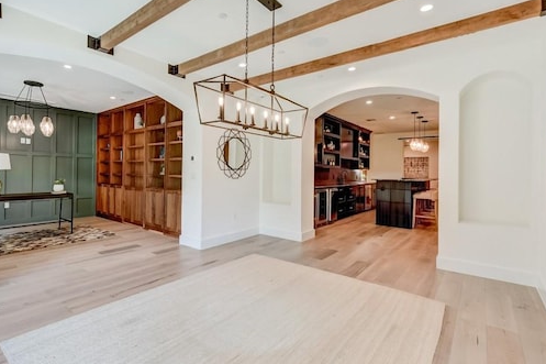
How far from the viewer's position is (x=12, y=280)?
10.4ft

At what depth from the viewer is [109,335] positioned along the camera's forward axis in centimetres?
221

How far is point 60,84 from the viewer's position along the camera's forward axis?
5.03 m

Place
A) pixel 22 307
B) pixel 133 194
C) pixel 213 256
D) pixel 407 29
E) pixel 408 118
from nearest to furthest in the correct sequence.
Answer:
pixel 22 307
pixel 407 29
pixel 213 256
pixel 133 194
pixel 408 118

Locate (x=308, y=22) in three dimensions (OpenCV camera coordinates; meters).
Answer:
(0.35, -1.68, 3.02)

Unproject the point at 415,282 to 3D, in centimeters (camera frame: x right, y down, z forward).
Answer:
(168, 119, 377)

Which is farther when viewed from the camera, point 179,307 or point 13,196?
point 13,196

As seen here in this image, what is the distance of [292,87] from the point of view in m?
5.50

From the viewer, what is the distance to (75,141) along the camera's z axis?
7222 millimetres

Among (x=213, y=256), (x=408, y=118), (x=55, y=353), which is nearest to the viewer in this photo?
(x=55, y=353)

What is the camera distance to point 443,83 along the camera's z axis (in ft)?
14.0

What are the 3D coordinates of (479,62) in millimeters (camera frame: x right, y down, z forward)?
(2661, -1581, 4035)

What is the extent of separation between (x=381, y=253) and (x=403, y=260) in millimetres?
370

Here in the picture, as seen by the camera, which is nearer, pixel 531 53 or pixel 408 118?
pixel 531 53

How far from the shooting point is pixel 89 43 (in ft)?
10.7

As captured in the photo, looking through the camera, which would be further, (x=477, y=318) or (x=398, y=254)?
(x=398, y=254)

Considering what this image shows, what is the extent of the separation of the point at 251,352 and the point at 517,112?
4.38 m

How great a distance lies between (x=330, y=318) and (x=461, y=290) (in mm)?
1824

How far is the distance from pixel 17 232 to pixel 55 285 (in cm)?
370

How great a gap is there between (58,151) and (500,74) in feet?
29.5

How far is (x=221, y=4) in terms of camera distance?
9.11 ft

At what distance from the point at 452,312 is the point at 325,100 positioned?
11.6 feet

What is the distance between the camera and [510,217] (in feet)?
13.9
